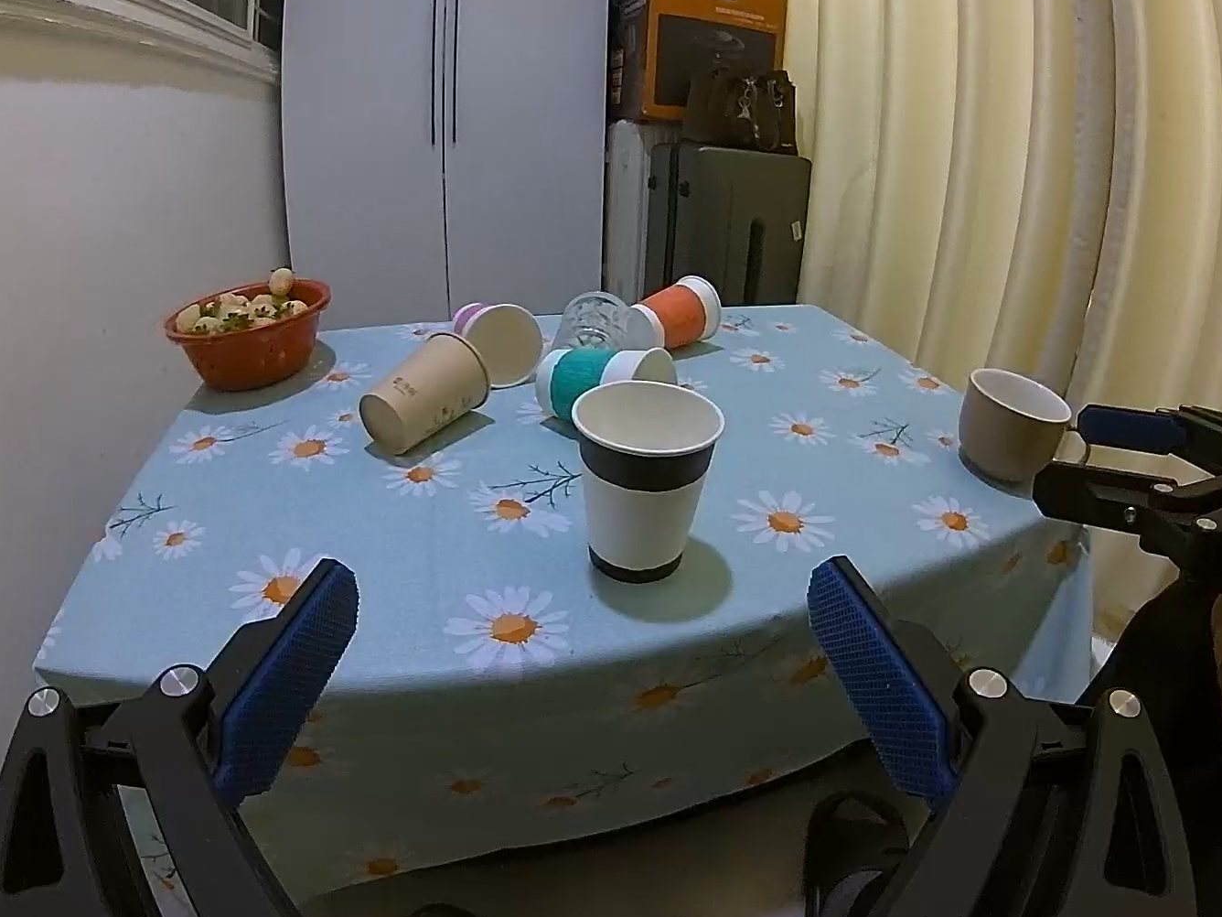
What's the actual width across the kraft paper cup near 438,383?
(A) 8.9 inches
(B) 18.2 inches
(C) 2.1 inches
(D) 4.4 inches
C
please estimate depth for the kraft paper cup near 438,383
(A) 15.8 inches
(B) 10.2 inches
A
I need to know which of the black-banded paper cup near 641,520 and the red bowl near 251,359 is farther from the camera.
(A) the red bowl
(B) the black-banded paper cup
A
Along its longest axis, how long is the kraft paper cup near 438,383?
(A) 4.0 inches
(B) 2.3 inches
A
